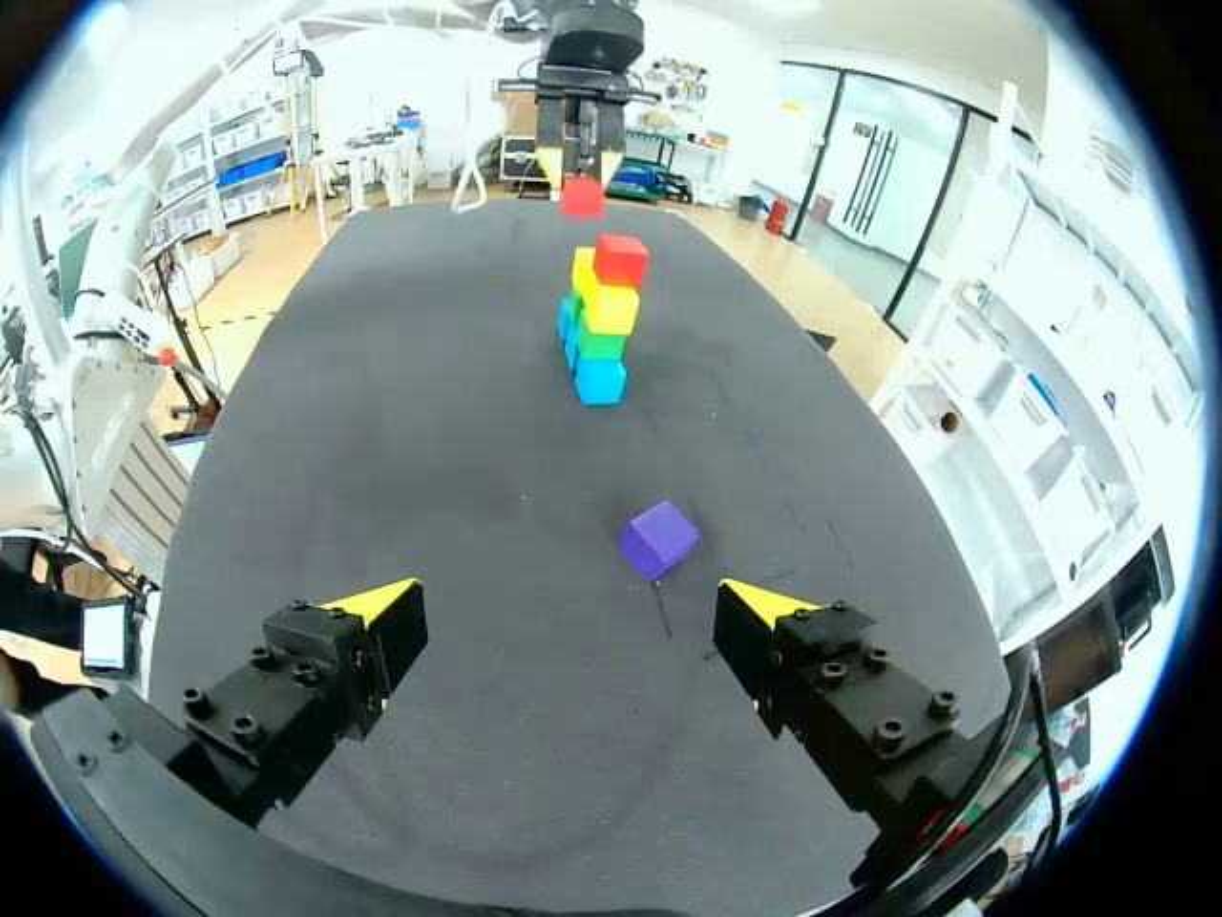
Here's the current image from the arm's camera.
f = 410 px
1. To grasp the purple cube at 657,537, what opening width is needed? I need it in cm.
around 4 cm
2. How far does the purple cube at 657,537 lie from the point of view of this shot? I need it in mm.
around 211 mm
